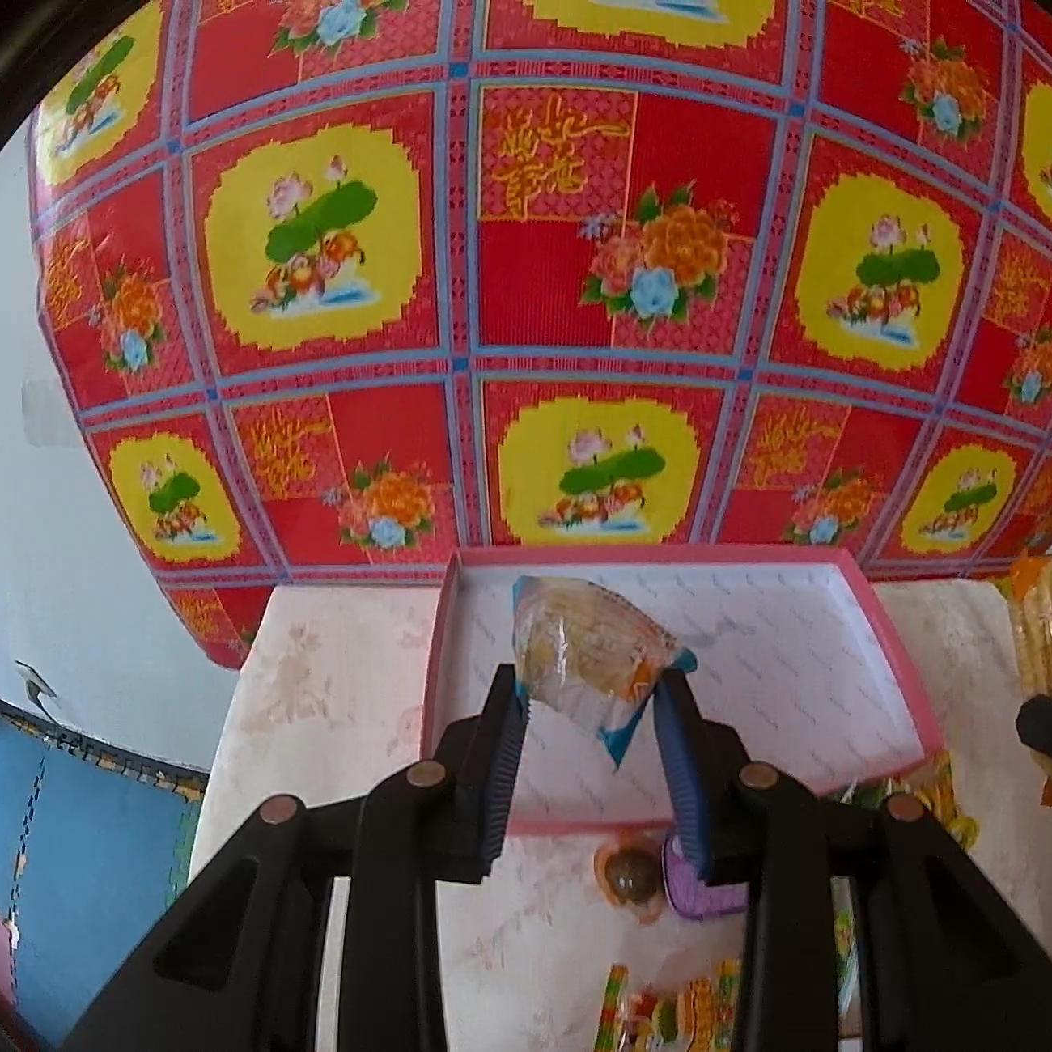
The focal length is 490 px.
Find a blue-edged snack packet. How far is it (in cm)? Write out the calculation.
Location: (583, 648)
Opposite edges: (544, 703), (626, 600)
Size in pixels = sqrt((626 - 544)**2 + (703 - 600)**2) = 132 px
Actual size ~ 3.4 cm
Depth = focal length * actual size / size in pixels = 490 * 3.4 / 132 = 12.6 cm
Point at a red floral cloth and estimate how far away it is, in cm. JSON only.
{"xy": [607, 243], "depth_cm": 19.3}
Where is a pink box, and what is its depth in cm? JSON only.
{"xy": [890, 640], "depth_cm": 27.7}
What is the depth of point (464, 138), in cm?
15.1
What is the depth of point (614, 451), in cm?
27.2
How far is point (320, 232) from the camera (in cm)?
16.9
